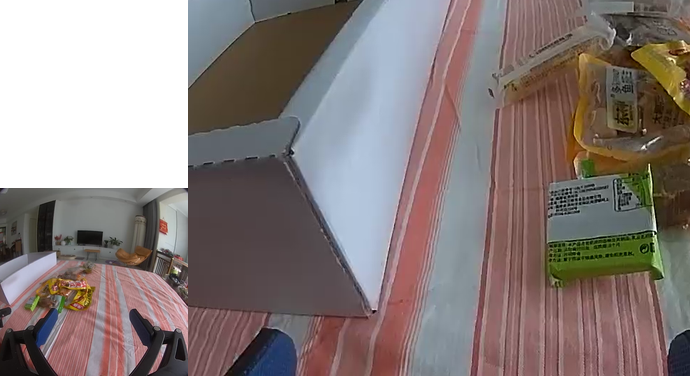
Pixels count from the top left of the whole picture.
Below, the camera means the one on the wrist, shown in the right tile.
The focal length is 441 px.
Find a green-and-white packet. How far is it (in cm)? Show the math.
Location: (602, 233)
Endpoints: (545, 238), (655, 224)
Apparent size = √((655 − 545)² + (238 − 224)²) = 111 px
True size ≈ 5.4 cm
Distance from the camera = focal length × true size ÷ apparent size = 441 × 5.4 ÷ 111 = 21.5 cm
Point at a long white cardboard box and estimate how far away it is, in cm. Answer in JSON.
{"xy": [359, 116], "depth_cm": 19.8}
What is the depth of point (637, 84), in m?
0.256
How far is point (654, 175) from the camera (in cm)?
21.6
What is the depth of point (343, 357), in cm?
19.0
